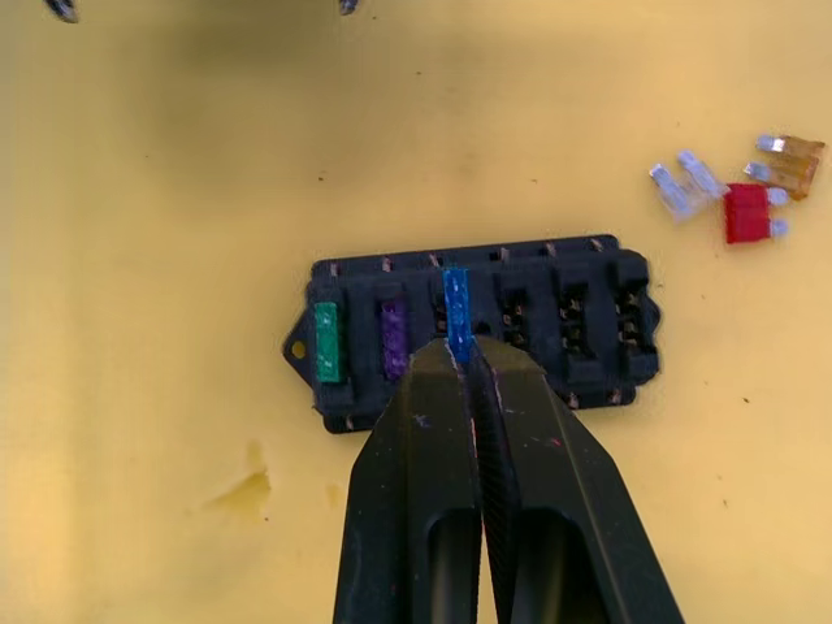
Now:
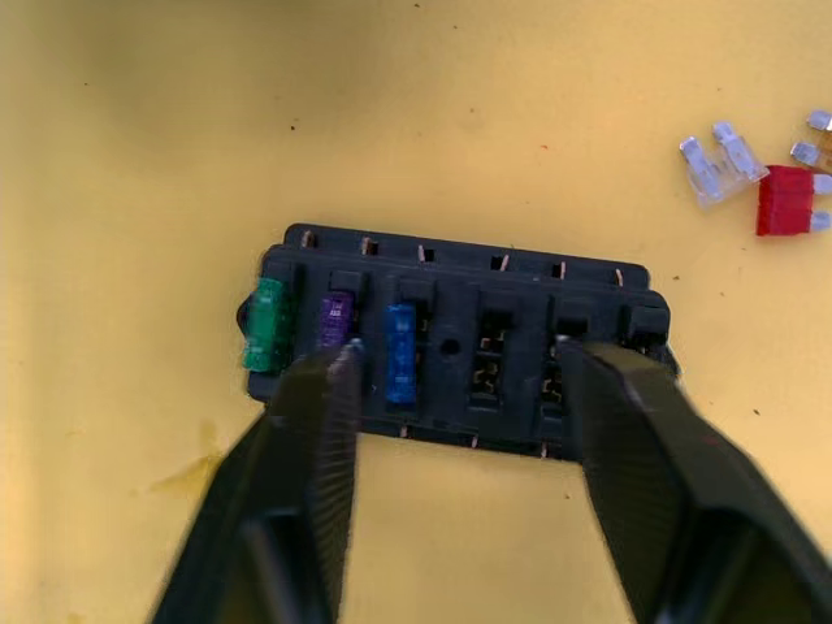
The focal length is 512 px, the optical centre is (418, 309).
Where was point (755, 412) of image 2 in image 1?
[745, 400]
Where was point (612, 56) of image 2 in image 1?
[585, 103]
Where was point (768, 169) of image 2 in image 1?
[729, 187]
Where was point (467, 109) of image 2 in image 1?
[466, 155]
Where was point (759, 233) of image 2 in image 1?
[729, 241]
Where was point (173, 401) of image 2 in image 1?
[222, 424]
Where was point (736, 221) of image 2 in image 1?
[707, 233]
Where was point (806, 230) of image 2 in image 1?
[768, 236]
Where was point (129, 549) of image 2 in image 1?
[186, 566]
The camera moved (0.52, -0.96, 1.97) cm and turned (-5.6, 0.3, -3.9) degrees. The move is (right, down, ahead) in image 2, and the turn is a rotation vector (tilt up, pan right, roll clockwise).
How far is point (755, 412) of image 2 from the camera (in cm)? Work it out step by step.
Same point in image 1: (745, 400)
Lens distortion: small
Without the rotation = (745, 400) rotated by (5.6, -0.3, 3.9) degrees = (731, 370)
Parallax in y = 370 − 412 = -42 px
Pixels from centre = 370 − 309 = 61 px
Depth = (focal length × move down − pixels from centre × move ahead) ÷ parallax = (512 × (-0.96) − 61 × 1.97) ÷ (-42) = (-491.52 − 120.17) ÷ (-42) = -611.69 ÷ (-42) = 14.6 cm
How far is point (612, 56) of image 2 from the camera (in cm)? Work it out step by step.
Same point in image 1: (585, 103)
Lens distortion: small
Without the rotation = (585, 103) rotated by (5.6, -0.3, 3.9) degrees = (605, 55)
Parallax in x = 605 − 612 = -7 px, too small to triangulate
Depth ≈ 14.5 cm
